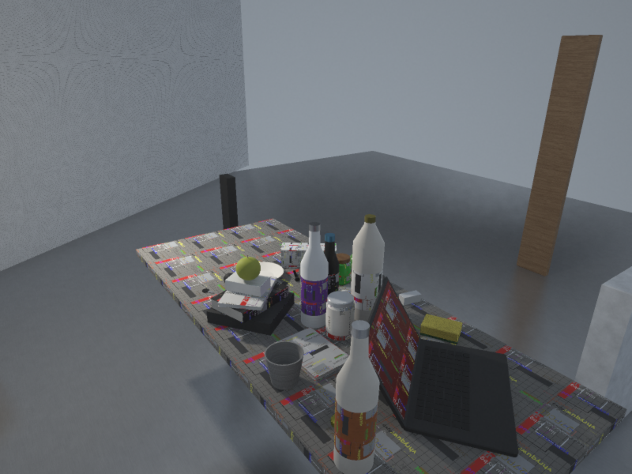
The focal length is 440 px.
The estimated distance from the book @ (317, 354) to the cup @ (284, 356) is 100 millimetres.
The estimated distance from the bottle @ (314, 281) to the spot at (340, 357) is 212 millimetres.
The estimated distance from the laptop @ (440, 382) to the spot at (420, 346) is 141 millimetres.
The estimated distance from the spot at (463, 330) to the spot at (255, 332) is 584 millimetres.
